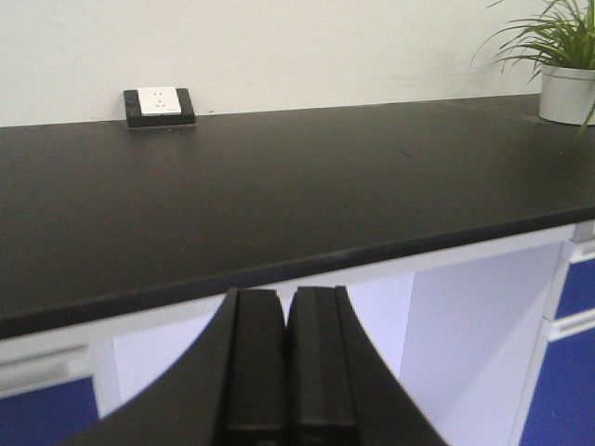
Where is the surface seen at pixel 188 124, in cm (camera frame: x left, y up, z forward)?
(23.9, 18.7, 111.5)

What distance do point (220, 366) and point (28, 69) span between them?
1107 millimetres

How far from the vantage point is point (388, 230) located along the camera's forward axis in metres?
0.58

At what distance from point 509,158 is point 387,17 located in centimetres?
52.8

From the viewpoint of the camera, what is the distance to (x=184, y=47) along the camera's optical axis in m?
1.11

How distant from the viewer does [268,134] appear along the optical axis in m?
1.01

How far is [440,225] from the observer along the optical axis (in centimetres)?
59.7

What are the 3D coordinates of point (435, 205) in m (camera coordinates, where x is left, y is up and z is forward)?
(-0.213, -0.006, 0.658)

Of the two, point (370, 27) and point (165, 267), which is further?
point (370, 27)

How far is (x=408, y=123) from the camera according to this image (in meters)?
1.11

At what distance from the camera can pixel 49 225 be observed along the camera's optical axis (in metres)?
0.58

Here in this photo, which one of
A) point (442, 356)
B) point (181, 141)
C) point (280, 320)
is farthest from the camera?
point (442, 356)

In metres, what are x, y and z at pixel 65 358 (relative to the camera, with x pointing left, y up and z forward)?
(0.215, -0.153, 0.450)

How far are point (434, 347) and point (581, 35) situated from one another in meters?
0.78

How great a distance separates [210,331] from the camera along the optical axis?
3.97 inches

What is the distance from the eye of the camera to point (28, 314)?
42.5 cm

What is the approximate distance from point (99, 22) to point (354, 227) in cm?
77.7

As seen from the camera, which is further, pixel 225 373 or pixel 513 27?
pixel 513 27

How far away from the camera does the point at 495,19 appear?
130.6cm

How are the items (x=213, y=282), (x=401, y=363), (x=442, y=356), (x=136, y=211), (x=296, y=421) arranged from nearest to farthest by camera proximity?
(x=296, y=421) → (x=213, y=282) → (x=136, y=211) → (x=442, y=356) → (x=401, y=363)

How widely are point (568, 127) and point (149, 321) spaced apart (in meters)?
1.07

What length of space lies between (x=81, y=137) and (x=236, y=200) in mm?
490

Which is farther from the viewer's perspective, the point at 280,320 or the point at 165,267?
the point at 165,267
